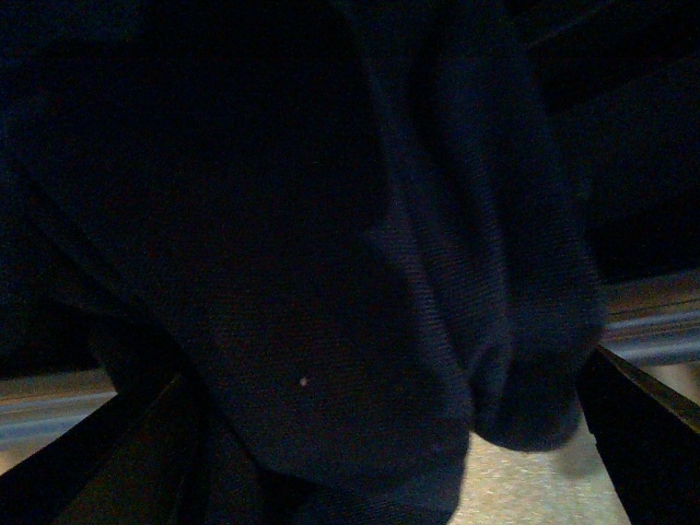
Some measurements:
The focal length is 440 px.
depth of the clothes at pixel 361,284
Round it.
roughly 8 cm

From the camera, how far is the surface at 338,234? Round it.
roughly 8 cm

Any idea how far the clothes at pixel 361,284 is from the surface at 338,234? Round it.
roughly 1 cm

